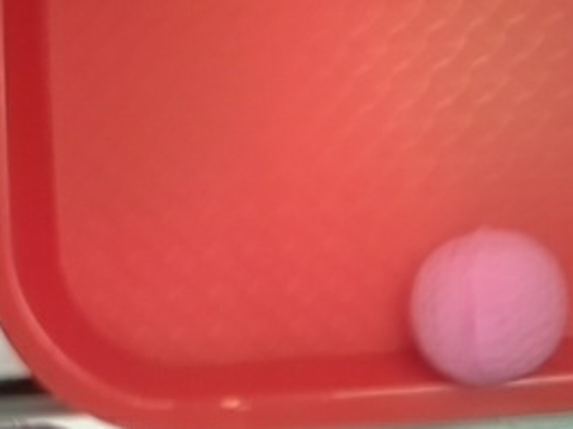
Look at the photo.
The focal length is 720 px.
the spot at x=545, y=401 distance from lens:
0.195 m.
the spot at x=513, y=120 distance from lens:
0.209 m.
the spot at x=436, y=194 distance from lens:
0.211 m.
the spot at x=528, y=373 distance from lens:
0.193 m.
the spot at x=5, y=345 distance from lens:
0.230 m.
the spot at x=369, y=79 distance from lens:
0.214 m.
